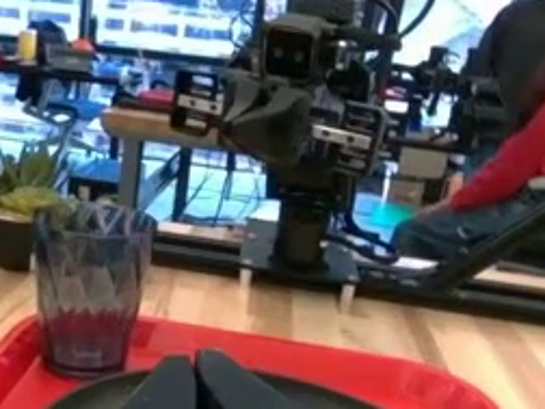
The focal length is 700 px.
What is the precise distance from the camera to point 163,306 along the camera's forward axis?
651mm

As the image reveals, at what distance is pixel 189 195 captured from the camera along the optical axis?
9.603 ft

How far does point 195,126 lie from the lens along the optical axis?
0.635 m

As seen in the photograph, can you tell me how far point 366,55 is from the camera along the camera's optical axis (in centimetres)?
70.5

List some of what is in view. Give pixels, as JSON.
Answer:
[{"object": "table", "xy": [401, 345]}]

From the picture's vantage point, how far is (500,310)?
2.558 ft

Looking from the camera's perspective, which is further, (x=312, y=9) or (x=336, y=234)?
(x=336, y=234)

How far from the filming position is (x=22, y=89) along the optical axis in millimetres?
3667

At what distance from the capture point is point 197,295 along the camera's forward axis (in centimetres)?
69.4

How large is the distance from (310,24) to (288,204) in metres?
0.215

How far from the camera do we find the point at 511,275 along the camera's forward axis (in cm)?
87.7

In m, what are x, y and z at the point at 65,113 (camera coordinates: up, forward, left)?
(0.496, 3.700, 1.117)

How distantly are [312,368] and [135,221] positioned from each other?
0.568 ft

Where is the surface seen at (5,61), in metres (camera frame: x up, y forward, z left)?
(0.772, 3.612, 1.425)

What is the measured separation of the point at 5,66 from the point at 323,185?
3307mm

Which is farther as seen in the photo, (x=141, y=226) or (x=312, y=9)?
(x=312, y=9)

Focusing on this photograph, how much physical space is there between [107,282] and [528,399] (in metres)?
0.358

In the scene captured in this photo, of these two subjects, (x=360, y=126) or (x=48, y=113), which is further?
(x=48, y=113)
